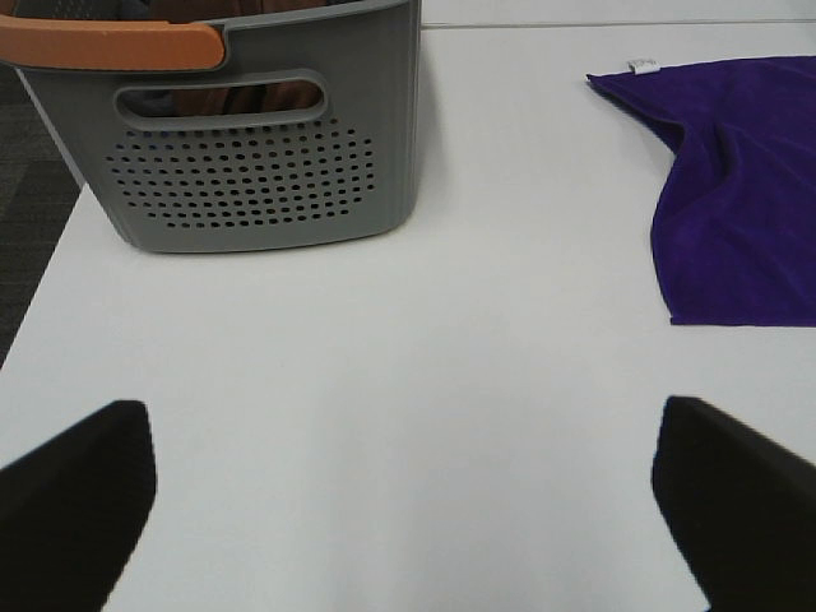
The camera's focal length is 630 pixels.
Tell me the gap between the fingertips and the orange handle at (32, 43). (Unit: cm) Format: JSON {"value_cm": 32.8}
